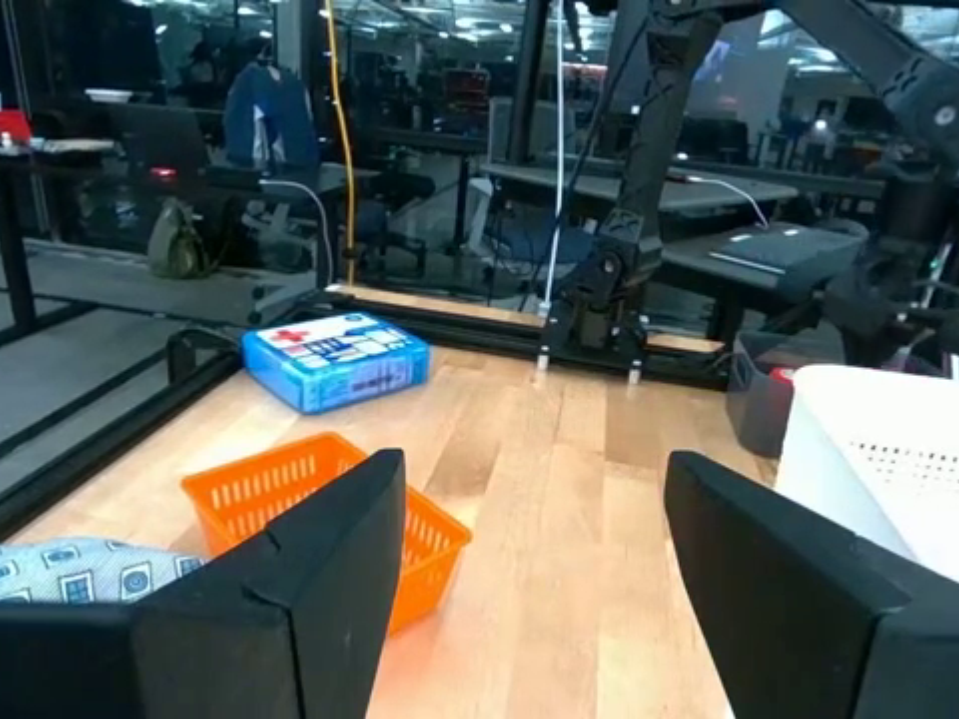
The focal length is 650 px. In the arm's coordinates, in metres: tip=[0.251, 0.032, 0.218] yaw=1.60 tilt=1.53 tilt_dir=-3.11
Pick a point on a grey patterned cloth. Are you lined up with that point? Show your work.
Grey patterned cloth: pixel (26, 572)
Where the gripper would land if lowered vertically: below the image
Gap right in the image ≈ -0.247 m
Gap up in the image ≈ 0.195 m
Image right, in the arm's axes = (cos(yaw), sin(yaw)) = (cos(1.60), sin(1.60)) = (-0.029, 1.000)
Image up, in the arm's axes = (-sin(yaw), cos(yaw)) = (-1.000, -0.029)
Move = gap right × image right + gap up × image up = -0.247 × (-0.029, 1.000) + 0.195 × (-1.000, -0.029) = (-0.188, -0.253) m
Target = tip + move = (0.251, 0.032) + (-0.188, -0.253) = (0.063, -0.221) m
Distance to move = √((-0.188)² + (-0.253)²) = 0.315 m
Lined up (within 0.02 m)? 0.315 ≥ 0.02, so no
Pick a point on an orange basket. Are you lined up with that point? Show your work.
Orange basket: pixel (260, 488)
Where the gripper would land if lowered vertically: below the image
Gap right in the image ≈ -0.149 m
Gap up in the image ≈ 0.308 m
Image right, in the arm's axes = (cos(yaw), sin(yaw)) = (cos(1.60), sin(1.60)) = (-0.029, 1.000)
Image up, in the arm's axes = (-sin(yaw), cos(yaw)) = (-1.000, -0.029)
Move = gap right × image right + gap up × image up = -0.149 × (-0.029, 1.000) + 0.308 × (-1.000, -0.029) = (-0.304, -0.158) m
Target = tip + move = (0.251, 0.032) + (-0.304, -0.158) = (-0.053, -0.126) m
Distance to move = √((-0.304)² + (-0.158)²) = 0.343 m
Lined up (within 0.02 m)? 0.343 ≥ 0.02, so no
